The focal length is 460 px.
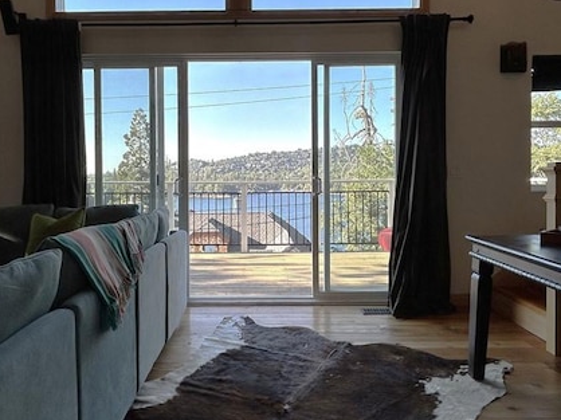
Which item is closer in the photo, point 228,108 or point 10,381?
point 10,381

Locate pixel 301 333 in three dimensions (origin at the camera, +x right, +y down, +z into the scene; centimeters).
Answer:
(13, 82, 316)

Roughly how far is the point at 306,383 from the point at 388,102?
2.43 metres

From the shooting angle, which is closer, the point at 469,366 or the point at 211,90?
the point at 469,366

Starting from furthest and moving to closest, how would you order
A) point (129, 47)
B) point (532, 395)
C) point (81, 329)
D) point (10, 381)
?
point (129, 47) > point (532, 395) > point (81, 329) > point (10, 381)

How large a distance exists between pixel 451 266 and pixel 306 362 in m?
1.78

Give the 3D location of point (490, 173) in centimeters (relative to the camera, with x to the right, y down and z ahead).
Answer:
(172, -31, 391)

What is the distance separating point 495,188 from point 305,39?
1993 mm

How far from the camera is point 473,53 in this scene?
382 centimetres

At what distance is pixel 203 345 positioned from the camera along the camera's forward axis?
292 centimetres

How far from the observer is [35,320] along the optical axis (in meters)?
1.29

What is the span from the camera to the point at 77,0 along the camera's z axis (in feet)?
12.3

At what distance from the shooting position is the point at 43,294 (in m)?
1.32

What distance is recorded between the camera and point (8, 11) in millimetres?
3497

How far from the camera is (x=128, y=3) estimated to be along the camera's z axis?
3.72 m

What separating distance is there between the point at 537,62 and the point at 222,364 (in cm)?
342

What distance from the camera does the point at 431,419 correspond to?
6.90ft

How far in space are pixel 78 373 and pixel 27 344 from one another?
38 cm

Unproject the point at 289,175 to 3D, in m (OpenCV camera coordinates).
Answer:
(0.12, -0.51, 6.66)

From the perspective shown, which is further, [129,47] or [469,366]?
[129,47]

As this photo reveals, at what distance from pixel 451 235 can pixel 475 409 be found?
192 cm

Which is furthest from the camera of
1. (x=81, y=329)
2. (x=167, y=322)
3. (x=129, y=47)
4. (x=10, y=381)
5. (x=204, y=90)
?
(x=204, y=90)

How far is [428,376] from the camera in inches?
100
